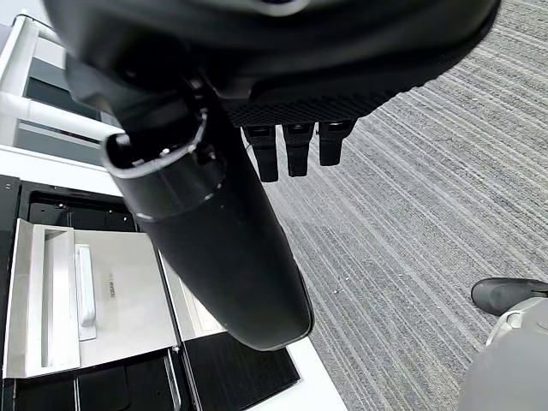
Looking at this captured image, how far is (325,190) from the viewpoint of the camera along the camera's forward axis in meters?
0.831

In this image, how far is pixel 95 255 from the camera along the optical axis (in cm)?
56.0

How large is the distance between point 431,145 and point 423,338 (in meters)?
0.456

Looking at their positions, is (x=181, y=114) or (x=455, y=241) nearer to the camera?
(x=181, y=114)

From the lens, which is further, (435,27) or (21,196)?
(21,196)

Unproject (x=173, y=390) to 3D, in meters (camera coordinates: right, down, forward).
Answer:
(-0.178, 0.316, 0.459)

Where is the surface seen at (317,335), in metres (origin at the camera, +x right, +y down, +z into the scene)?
(0.127, 0.362, 0.761)

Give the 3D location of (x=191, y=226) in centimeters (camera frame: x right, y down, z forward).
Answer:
(-2.0, 0.3, 6.1)

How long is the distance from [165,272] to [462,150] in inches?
29.49

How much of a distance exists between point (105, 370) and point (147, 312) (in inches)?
4.76

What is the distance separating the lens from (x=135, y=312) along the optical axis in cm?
52.2

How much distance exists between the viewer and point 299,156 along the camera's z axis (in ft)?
0.504

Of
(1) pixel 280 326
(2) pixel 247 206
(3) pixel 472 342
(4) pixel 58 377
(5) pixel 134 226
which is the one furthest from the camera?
(5) pixel 134 226

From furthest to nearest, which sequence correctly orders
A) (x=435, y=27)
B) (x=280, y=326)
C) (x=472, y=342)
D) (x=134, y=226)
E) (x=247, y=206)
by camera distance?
(x=134, y=226) → (x=472, y=342) → (x=280, y=326) → (x=247, y=206) → (x=435, y=27)

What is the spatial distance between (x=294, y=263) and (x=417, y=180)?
665mm

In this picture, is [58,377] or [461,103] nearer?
[58,377]

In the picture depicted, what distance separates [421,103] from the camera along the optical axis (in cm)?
67.7

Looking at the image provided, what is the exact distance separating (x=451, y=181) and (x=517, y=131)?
0.150 m

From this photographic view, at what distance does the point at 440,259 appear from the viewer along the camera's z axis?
0.582m

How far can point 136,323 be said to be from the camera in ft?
1.664

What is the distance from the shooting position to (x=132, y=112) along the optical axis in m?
0.052

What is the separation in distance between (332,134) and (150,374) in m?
0.526

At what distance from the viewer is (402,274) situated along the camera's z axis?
629 millimetres
